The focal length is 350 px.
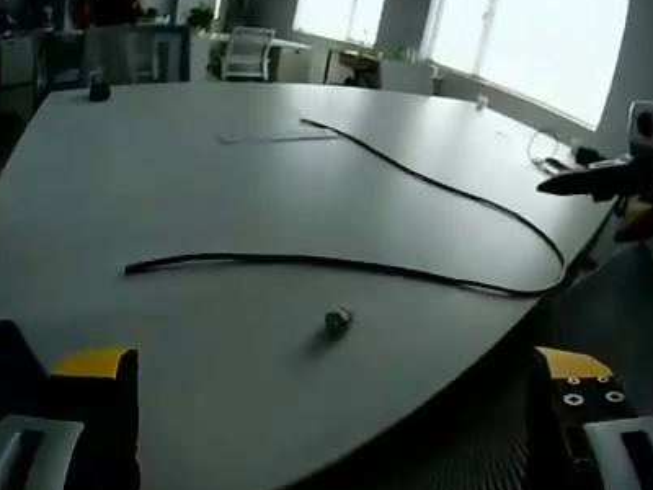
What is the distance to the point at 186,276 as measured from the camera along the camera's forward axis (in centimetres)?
33.7

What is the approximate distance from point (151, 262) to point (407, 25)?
3401 millimetres

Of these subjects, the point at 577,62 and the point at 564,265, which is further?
the point at 577,62

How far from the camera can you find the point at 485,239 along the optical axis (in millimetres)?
518

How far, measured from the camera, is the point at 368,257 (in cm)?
42.9

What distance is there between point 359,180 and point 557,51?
2.377 metres

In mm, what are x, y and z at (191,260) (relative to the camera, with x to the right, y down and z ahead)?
(-147, 20, 359)

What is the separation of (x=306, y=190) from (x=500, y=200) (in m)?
0.424

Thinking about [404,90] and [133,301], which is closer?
[133,301]

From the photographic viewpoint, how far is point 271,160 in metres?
0.612

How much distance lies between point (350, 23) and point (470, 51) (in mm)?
1741

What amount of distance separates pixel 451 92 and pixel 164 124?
8.782 feet

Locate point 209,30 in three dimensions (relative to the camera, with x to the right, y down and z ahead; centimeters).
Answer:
(-146.7, -259.3, 347.2)

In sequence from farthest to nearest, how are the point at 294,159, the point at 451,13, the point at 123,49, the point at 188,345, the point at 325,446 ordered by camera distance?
the point at 451,13, the point at 123,49, the point at 294,159, the point at 188,345, the point at 325,446

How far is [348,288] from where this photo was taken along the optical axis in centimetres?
37.6

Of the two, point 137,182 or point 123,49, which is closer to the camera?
point 137,182

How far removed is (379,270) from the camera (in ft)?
1.347

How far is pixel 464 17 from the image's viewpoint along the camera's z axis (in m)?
2.343

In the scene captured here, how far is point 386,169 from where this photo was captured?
0.680m

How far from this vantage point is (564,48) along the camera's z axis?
174.7 centimetres

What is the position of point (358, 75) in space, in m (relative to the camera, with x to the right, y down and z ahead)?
(0.330, -1.738, 3.255)

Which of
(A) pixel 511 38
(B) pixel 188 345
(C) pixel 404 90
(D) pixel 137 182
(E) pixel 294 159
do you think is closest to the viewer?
(B) pixel 188 345

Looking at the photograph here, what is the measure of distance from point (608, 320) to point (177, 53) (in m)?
1.412
